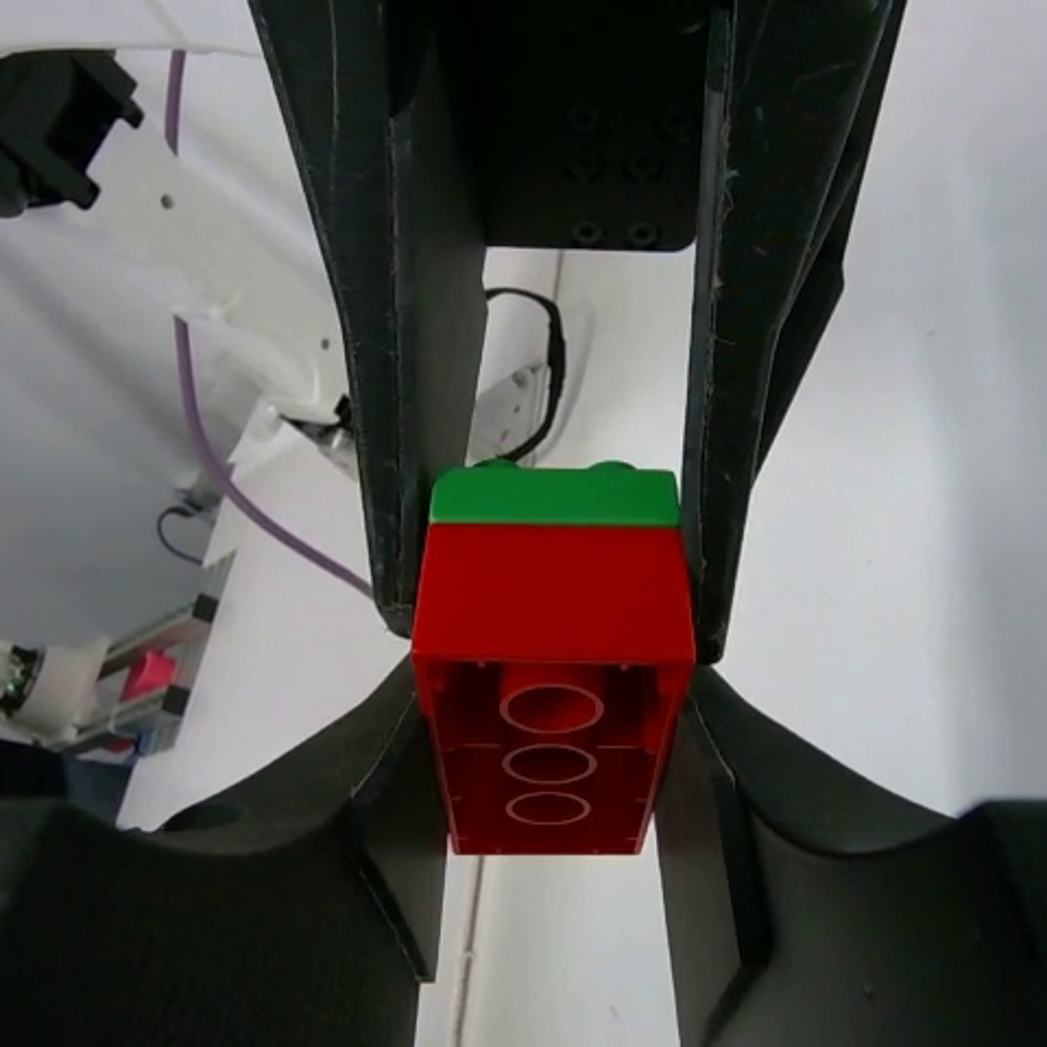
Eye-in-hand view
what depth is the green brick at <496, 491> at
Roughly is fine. It's roughly 4in from the lens.
